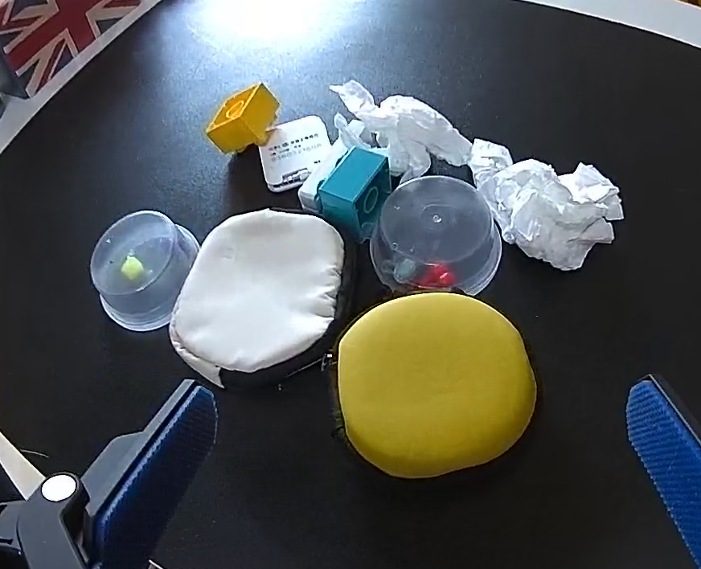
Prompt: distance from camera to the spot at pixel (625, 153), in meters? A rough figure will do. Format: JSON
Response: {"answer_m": 0.24}

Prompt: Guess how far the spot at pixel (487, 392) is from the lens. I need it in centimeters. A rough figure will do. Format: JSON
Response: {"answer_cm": 16}

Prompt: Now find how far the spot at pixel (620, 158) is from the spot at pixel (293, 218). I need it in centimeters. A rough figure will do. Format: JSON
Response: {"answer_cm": 18}

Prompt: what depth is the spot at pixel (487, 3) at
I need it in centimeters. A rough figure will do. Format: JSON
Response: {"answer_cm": 34}

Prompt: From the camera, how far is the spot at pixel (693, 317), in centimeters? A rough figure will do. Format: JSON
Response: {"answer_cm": 19}

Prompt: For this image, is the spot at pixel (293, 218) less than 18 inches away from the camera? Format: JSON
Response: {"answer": true}

